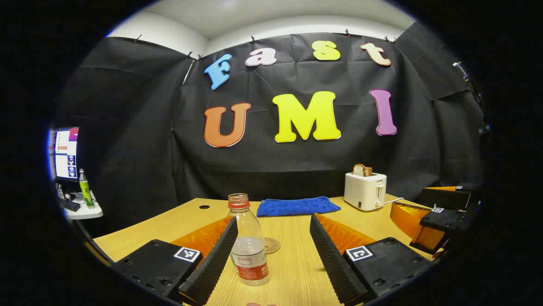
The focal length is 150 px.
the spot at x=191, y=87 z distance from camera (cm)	88.2
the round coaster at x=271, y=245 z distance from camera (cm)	32.2
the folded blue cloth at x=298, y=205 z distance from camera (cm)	57.2
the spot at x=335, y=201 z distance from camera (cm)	60.5
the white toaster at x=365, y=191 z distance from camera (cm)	43.8
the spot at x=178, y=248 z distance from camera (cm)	6.2
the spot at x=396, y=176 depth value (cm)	58.6
